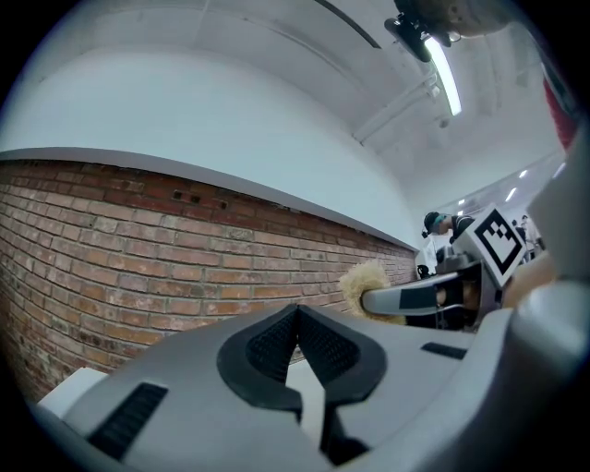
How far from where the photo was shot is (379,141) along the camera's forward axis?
1.96 m

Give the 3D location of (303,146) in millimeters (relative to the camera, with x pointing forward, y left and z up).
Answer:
(813, -53, 581)

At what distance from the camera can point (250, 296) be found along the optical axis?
1.702ft

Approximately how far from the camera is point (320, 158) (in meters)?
0.88

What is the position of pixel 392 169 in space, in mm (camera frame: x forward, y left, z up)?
(2504, -2123, 1449)

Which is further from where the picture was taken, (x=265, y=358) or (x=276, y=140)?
(x=276, y=140)

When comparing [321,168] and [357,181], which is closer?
[321,168]

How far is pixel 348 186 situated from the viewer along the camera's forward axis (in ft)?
3.21

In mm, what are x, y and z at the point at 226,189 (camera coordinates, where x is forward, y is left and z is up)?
(595, 317, 215)

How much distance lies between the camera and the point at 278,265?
63.2 centimetres

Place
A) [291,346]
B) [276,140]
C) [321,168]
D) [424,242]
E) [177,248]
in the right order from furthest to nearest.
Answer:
[424,242] → [321,168] → [276,140] → [177,248] → [291,346]

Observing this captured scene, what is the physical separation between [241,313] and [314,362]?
0.50m

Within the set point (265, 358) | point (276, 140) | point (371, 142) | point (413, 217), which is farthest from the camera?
point (413, 217)

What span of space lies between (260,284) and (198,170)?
0.51m

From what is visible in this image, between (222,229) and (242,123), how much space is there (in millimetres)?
562

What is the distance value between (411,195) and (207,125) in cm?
352.4

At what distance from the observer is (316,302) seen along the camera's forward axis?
684 mm

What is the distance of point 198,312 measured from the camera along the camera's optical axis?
1.302ft

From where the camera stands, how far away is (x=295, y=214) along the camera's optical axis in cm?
78.4

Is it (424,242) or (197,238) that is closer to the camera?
(197,238)

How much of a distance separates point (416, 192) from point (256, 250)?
3.42m

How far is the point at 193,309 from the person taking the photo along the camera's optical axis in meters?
0.39

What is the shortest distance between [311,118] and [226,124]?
908mm
